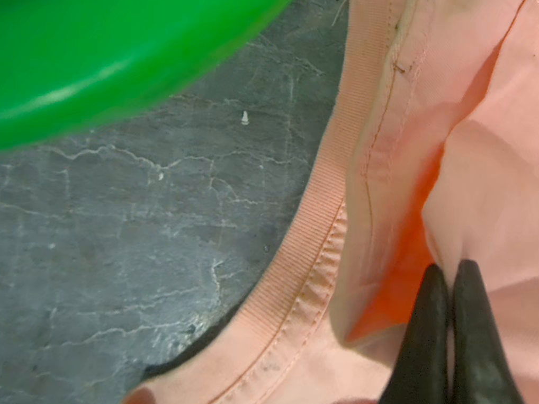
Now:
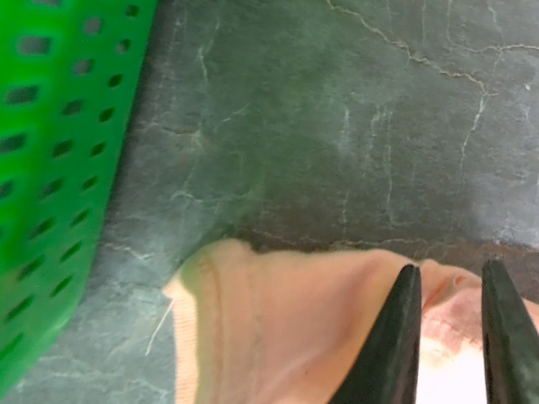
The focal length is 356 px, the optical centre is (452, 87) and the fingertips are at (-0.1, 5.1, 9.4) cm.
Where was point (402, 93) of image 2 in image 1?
out of view
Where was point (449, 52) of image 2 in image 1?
out of view
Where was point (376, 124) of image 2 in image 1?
out of view
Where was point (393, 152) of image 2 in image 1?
out of view
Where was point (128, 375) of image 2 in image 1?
[295, 53]
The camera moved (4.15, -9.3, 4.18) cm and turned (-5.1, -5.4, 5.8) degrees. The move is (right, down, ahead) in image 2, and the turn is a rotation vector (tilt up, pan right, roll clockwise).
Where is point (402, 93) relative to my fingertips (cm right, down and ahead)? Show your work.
In image 1: out of view, so can't triangulate
Estimated depth: about 10.5 cm
Right of the camera = (x - centre x) * depth / focal length = (402 - 452) * 10.5 / 356 = -1.5 cm
Down from the camera = (y - centre y) * depth / focal length = (93 - 87) * 10.5 / 356 = 0.2 cm
Offset = (right, down, depth) - fingertips = (-1.5, 0.2, 10.5) - (-0.1, 5.1, 9.4) = (-1.4, -4.9, 1.1) cm
Between the fingers? no
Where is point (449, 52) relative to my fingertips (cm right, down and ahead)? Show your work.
In image 1: out of view, so can't triangulate
Estimated depth: about 10.6 cm
Right of the camera = (x - centre x) * depth / focal length = (449 - 452) * 10.6 / 356 = -0.1 cm
Down from the camera = (y - centre y) * depth / focal length = (52 - 87) * 10.6 / 356 = -1.0 cm
Offset = (right, down, depth) - fingertips = (-0.1, -1.0, 10.6) - (-0.1, 5.1, 9.4) = (0.0, -6.1, 1.2) cm
Between the fingers? no
